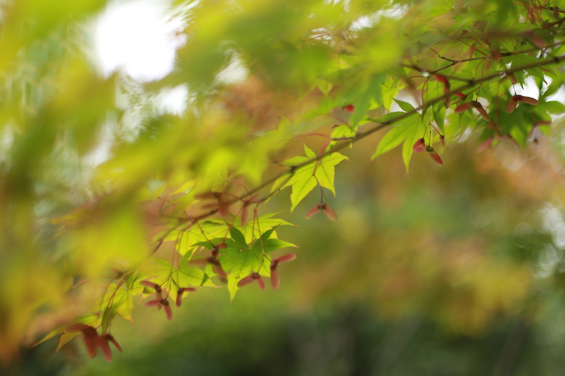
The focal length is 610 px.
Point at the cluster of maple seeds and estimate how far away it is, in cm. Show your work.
Position in the image: (273, 273)
Endpoints: (238, 287), (295, 257)
Apparent size = sqrt((295 - 238)**2 + (287 - 257)**2) = 64 px
Real size ~ 3.7 cm
Depth = focal length * real size / apparent size = 610 * 3.7 / 64 = 35.3 cm
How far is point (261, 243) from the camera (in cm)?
36.4
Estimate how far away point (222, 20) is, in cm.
24.5
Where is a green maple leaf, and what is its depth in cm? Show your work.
Position in the image: (309, 175)
Endpoints: (272, 191), (344, 156)
Apparent size = sqrt((344 - 272)**2 + (191 - 156)**2) = 80 px
Real size ~ 4.9 cm
Depth = focal length * real size / apparent size = 610 * 4.9 / 80 = 37.4 cm
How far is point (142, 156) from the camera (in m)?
0.227
